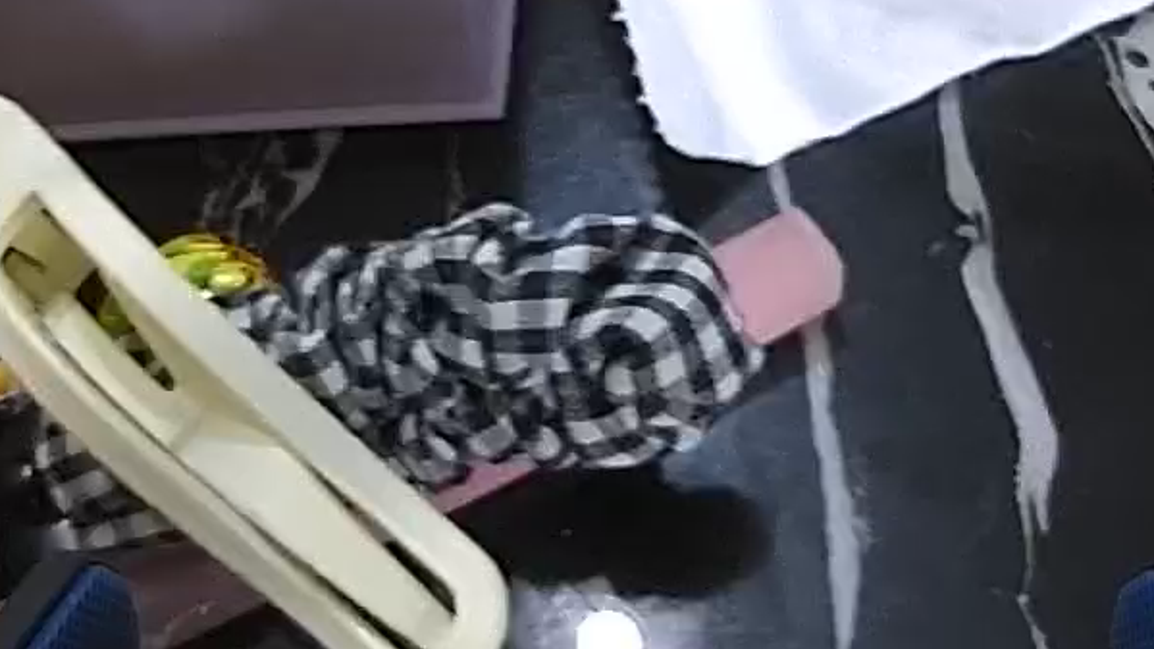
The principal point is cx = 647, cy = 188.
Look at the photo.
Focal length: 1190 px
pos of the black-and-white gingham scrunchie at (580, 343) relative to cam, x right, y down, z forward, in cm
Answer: (-0.5, 1.4, 12.7)
